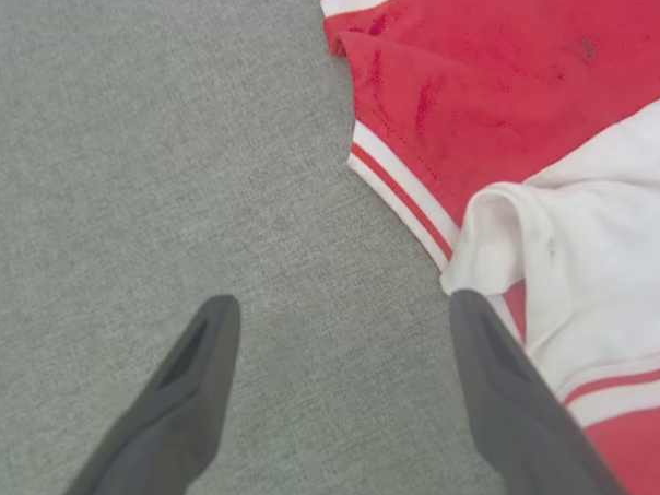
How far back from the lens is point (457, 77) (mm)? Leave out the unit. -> 200
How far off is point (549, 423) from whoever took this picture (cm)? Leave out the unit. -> 6.9
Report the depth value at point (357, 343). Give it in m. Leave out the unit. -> 0.192
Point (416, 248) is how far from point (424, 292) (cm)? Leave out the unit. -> 1.7
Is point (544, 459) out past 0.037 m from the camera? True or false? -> True
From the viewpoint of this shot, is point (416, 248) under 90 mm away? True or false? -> False
